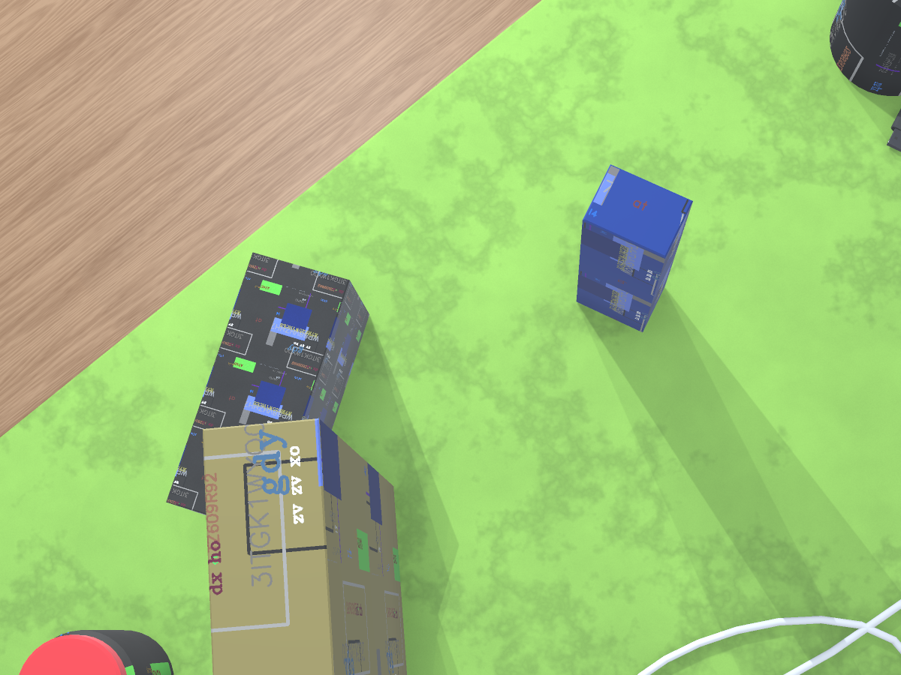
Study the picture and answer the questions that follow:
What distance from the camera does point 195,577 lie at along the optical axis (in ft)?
2.978

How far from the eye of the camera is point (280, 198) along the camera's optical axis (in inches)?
72.82

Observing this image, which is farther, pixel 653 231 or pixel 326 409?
pixel 326 409

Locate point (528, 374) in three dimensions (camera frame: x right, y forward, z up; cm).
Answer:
(5.2, 92.0, -2.5)

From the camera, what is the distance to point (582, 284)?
2.872 ft

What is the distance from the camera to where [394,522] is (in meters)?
0.895

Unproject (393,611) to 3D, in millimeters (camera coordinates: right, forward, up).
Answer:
(-35, 839, -168)

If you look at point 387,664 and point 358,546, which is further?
point 387,664

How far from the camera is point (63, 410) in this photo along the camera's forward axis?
0.938m

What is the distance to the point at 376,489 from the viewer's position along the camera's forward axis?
81.3 centimetres

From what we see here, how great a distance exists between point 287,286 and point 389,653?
0.230 meters

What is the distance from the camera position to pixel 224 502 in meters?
0.613

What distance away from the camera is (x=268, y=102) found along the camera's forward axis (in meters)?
1.880

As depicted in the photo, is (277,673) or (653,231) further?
(653,231)

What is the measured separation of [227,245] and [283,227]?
2.975 feet

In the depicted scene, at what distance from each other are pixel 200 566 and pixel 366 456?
0.132 meters

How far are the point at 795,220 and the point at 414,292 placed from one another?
0.263 meters

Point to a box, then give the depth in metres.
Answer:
[275, 359], 0.836 metres
